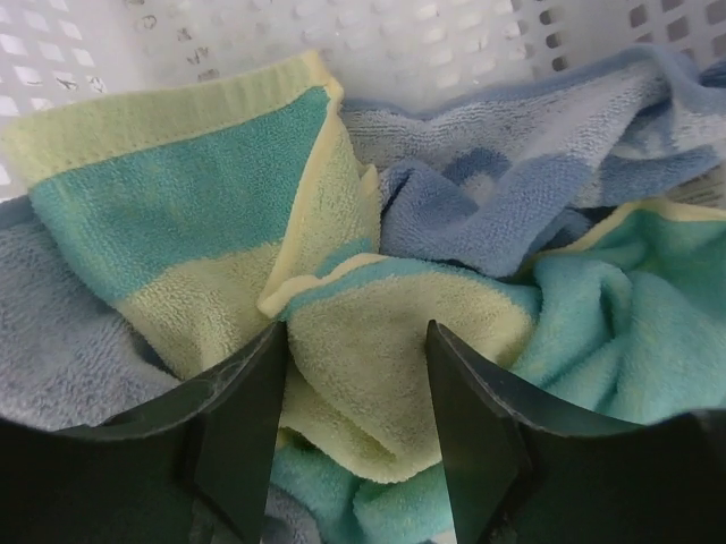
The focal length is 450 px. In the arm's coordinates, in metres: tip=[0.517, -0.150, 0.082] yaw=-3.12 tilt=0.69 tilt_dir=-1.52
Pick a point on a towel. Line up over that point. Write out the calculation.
Towel: pixel (490, 180)
Going straight down, the gripper lands at: (355, 335)
Gap right in the picture ≈ 0.051 m
Gap up in the picture ≈ 0.051 m
Picture right, in the arm's axes = (cos(yaw), sin(yaw)) = (cos(-3.12), sin(-3.12)) = (-1.000, -0.022)
Picture up, in the arm's axes = (-sin(yaw), cos(yaw)) = (0.022, -1.000)
Move = gap right * picture right + gap up * picture up = 0.051 * (-1.000, -0.022) + 0.051 * (0.022, -1.000) = (-0.050, -0.052) m
Target = tip + move = (0.517, -0.150) + (-0.050, -0.052) = (0.467, -0.202) m
Distance to move = sqrt((-0.050)^2 + (-0.052)^2) = 0.072 m
Lined up to begin with (within 0.02 m)? 0.072 >= 0.02, so no
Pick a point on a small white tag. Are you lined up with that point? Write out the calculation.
Small white tag: pixel (707, 189)
Going straight down, the gripper lands at: (355, 335)
Gap right in the picture ≈ 0.127 m
Gap up in the picture ≈ 0.047 m
Picture right, in the arm's axes = (cos(yaw), sin(yaw)) = (cos(-3.12), sin(-3.12)) = (-1.000, -0.022)
Picture up, in the arm's axes = (-sin(yaw), cos(yaw)) = (0.022, -1.000)
Move = gap right * picture right + gap up * picture up = 0.127 * (-1.000, -0.022) + 0.047 * (0.022, -1.000) = (-0.126, -0.050) m
Target = tip + move = (0.517, -0.150) + (-0.126, -0.050) = (0.391, -0.200) m
Distance to move = sqrt((-0.126)^2 + (-0.050)^2) = 0.136 m
Lined up (within 0.02 m)? 0.136 >= 0.02, so no
